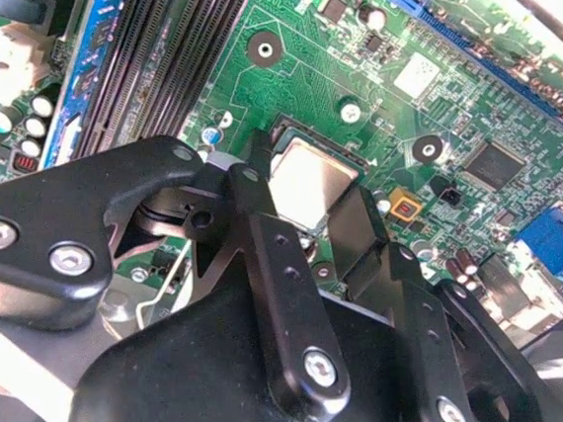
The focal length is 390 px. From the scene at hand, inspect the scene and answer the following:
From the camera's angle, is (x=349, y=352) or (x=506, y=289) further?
(x=506, y=289)

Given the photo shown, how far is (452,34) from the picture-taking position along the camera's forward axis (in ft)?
0.397

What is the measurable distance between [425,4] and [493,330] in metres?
0.096

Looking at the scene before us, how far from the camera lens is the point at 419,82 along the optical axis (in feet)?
0.460

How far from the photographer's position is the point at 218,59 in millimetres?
132

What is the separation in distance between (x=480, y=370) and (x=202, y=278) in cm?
8.2

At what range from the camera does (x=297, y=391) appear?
6.2 centimetres

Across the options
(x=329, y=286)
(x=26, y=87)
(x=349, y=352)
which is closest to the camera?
(x=349, y=352)

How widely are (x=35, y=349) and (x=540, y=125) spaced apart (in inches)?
6.94

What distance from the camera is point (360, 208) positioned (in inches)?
5.73

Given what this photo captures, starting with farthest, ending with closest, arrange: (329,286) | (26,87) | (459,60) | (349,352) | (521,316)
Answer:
(329,286), (521,316), (459,60), (26,87), (349,352)

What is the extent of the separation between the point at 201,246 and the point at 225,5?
2.94 inches

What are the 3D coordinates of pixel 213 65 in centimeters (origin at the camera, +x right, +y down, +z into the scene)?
(-2.3, -4.9, 13.2)

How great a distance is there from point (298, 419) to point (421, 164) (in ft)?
0.401

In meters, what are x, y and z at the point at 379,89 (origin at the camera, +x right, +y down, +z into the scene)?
(0.036, -0.044, 0.141)

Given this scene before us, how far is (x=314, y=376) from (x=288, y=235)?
0.035 meters

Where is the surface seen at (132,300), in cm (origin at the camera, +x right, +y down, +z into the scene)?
(-8.0, 4.8, 21.0)

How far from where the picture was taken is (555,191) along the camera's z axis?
0.557 ft

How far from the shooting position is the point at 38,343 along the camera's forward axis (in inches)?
2.48

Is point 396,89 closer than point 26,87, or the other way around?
point 26,87

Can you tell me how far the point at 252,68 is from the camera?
0.444ft

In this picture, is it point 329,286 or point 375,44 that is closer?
point 375,44

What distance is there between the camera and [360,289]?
12.5 centimetres
